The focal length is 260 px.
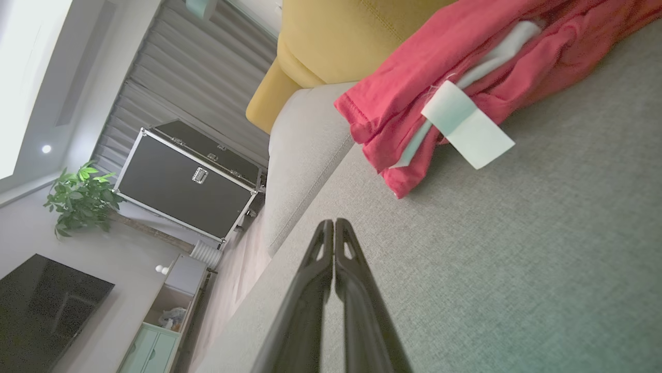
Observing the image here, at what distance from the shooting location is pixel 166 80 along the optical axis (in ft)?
10.033

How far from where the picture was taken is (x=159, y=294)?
2479 millimetres

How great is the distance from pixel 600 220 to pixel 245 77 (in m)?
3.697

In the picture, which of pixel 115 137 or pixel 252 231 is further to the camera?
pixel 115 137

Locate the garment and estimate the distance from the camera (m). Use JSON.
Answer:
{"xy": [414, 87], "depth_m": 0.177}

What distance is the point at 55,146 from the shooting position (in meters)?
2.869

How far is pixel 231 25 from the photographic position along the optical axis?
2956mm

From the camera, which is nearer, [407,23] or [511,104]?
[511,104]

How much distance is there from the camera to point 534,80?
0.468 feet

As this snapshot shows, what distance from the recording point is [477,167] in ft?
0.503

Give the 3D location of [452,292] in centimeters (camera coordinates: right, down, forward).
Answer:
(7.2, 5.1, 15.2)

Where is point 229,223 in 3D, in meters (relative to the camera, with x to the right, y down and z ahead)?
(-1.095, 0.167, 2.745)

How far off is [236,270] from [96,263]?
1571 millimetres

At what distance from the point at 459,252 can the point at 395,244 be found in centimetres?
5.4

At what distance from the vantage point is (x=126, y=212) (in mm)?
3285

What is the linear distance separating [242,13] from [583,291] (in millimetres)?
3830

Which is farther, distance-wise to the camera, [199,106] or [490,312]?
[199,106]

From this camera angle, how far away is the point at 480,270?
0.477 feet
